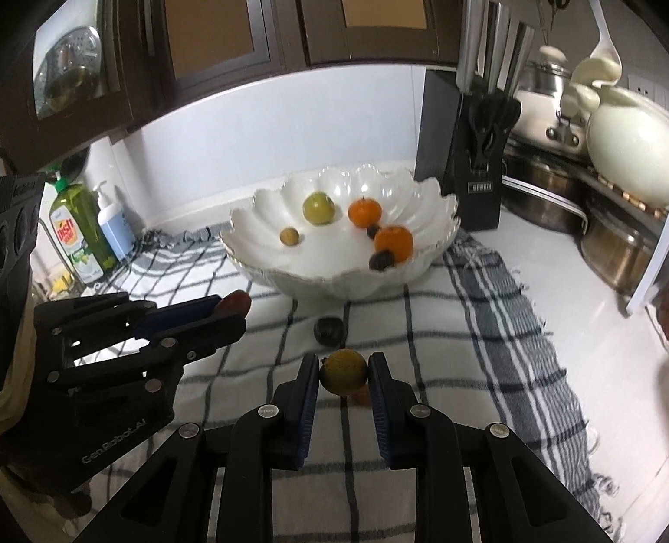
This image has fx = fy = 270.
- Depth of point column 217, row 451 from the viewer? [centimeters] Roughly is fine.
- Approximately 6 centimeters.
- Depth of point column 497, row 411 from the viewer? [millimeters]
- The camera is 155 millimeters from point column 497, row 411.
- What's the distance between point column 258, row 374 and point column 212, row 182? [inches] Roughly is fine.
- I get 15 inches.
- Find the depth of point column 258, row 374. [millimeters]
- It's roughly 217 millimeters from the lens.
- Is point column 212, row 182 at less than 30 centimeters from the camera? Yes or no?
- No.
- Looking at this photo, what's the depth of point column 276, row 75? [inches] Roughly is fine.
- Roughly 15 inches from the viewpoint.
